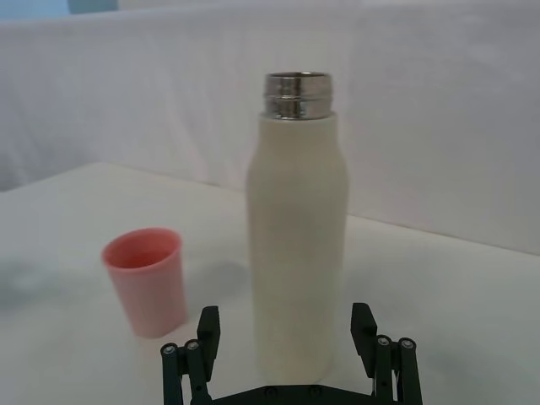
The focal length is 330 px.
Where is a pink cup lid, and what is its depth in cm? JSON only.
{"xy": [148, 281], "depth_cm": 27.0}
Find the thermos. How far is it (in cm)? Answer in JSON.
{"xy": [295, 254], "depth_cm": 19.6}
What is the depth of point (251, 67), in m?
0.485
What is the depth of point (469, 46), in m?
0.352
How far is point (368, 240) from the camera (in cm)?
44.9
